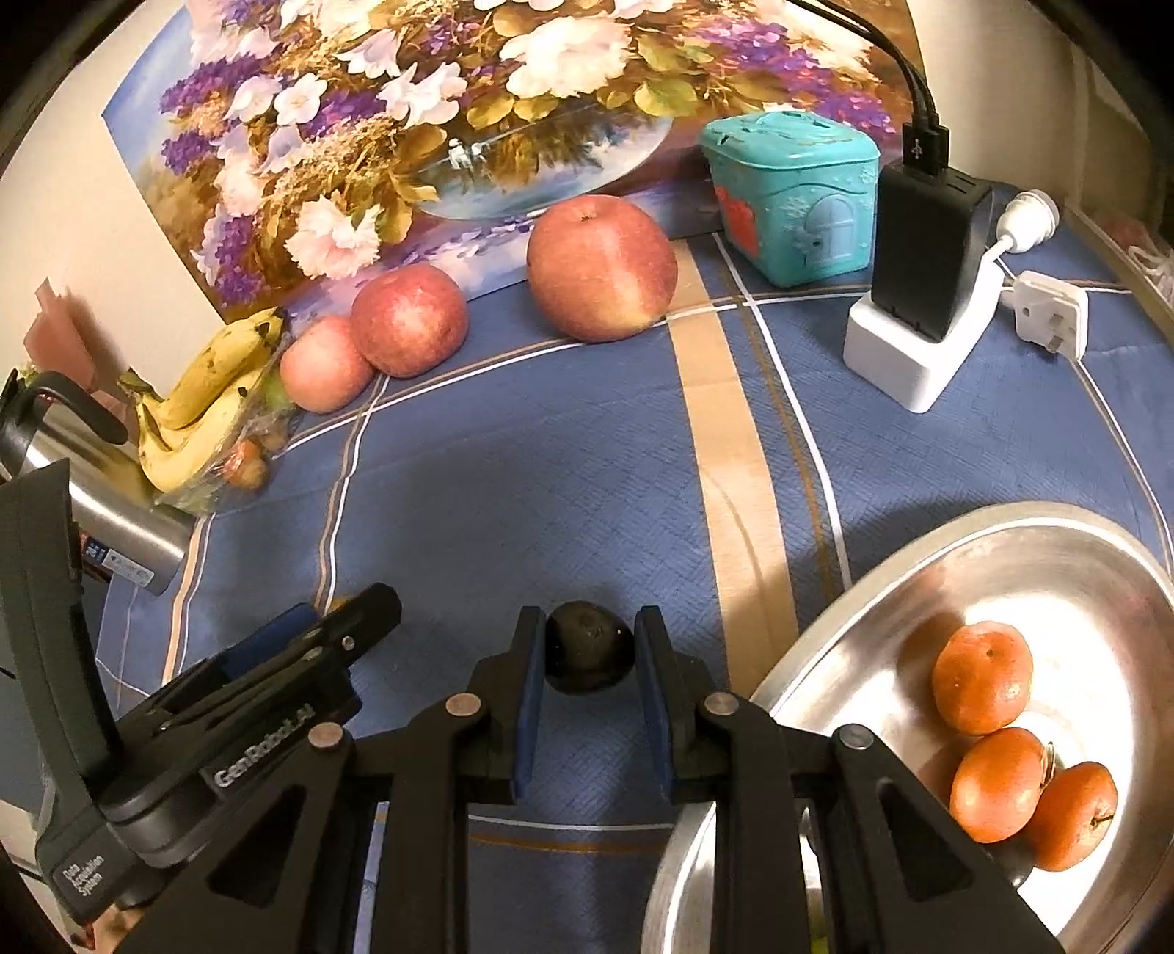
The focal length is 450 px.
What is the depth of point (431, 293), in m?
0.23
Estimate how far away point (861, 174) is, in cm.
14.0
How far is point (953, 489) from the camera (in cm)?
13.1
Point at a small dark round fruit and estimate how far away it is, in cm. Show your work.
Position in the image: (588, 650)
Opposite edges: (589, 602), (589, 693)
Apparent size = 693 - 602 = 91 px
True size ≈ 2.5 cm
Depth = focal length · true size / apparent size = 450 · 2.5 / 91 = 12.4 cm
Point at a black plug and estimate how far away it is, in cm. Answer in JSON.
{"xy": [925, 294], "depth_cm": 11.9}
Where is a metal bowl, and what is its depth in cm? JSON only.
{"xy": [881, 588], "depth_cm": 10.2}
